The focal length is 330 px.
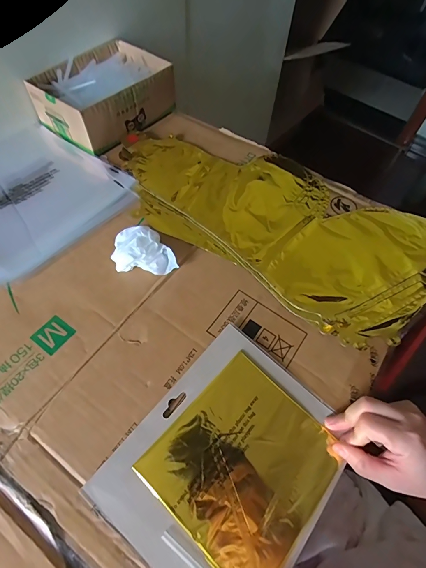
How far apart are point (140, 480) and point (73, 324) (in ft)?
0.549

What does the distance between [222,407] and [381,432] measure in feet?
0.445

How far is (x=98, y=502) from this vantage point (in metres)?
0.267

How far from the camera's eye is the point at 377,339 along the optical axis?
1.190 ft

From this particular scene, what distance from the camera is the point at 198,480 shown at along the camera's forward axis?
27.7 cm

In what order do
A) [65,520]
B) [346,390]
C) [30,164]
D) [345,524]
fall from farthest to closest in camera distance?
[30,164]
[345,524]
[346,390]
[65,520]

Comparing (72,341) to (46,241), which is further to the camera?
(46,241)

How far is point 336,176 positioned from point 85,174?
1.733m

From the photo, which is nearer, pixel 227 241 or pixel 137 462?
pixel 137 462

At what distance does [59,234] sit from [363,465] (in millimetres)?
411

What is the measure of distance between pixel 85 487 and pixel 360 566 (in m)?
0.289

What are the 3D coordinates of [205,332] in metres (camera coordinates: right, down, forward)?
(-0.008, 0.052, 0.354)

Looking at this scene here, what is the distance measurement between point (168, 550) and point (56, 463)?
0.116 meters

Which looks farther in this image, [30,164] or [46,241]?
[30,164]

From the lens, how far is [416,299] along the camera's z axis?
399mm

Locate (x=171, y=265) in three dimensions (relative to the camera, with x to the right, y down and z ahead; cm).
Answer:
(-4.8, -2.2, 38.2)

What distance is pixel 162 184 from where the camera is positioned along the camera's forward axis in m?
0.467

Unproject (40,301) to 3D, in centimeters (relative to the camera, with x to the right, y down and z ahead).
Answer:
(-19.0, 1.9, 36.4)

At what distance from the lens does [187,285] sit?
1.243ft

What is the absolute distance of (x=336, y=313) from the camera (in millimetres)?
374

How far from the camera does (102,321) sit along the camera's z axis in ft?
1.154

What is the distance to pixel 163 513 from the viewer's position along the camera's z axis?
0.266 meters

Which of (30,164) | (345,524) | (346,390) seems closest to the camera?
(346,390)
